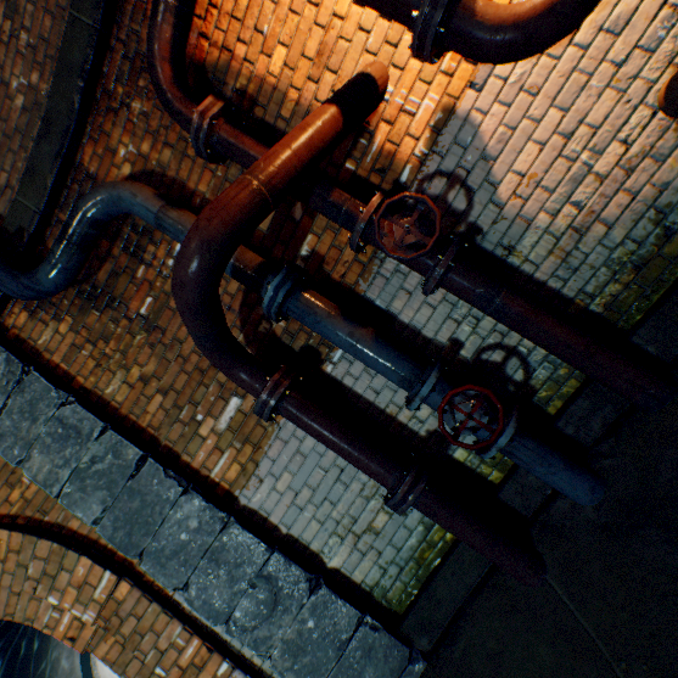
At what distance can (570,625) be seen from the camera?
1.97 meters

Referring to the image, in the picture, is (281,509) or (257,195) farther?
(281,509)

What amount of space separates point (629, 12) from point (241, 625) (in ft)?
13.6

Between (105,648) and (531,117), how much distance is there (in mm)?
4580

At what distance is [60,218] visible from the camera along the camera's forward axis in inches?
125

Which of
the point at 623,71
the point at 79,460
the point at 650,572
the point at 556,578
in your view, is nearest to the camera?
the point at 650,572

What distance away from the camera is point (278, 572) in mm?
2646

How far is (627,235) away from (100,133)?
365 centimetres

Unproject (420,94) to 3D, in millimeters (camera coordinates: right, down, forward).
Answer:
(475, -1426, 2329)

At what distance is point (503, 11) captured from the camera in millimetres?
1771

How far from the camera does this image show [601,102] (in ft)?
6.77

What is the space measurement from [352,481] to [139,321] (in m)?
2.06

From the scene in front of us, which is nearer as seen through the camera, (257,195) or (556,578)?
(257,195)

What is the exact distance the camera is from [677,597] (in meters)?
1.66

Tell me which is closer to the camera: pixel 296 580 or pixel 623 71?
pixel 623 71

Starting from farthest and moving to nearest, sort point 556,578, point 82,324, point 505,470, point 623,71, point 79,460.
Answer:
point 82,324 → point 79,460 → point 505,470 → point 556,578 → point 623,71

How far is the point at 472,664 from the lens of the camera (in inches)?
89.7

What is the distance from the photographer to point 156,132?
2886 millimetres

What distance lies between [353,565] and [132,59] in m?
3.97

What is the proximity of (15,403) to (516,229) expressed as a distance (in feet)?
12.4

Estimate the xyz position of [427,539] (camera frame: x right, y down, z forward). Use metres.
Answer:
(0.63, 1.42, 2.71)

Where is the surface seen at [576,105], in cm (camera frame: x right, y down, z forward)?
(125, -123, 210)

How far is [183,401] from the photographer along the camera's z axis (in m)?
3.01
